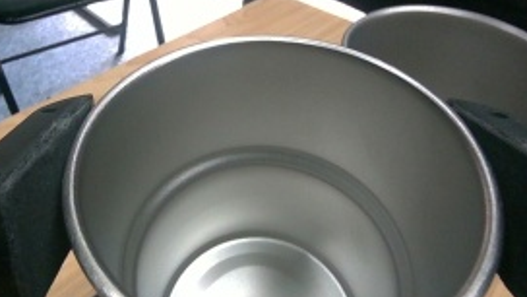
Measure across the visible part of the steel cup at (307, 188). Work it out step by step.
Actual size ≈ 7.1 cm
Endpoints: (62, 188), (495, 188)
Size in the image = 495 − 62 = 433 px
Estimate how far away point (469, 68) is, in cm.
18.8
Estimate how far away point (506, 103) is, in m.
0.174
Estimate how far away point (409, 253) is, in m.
0.087
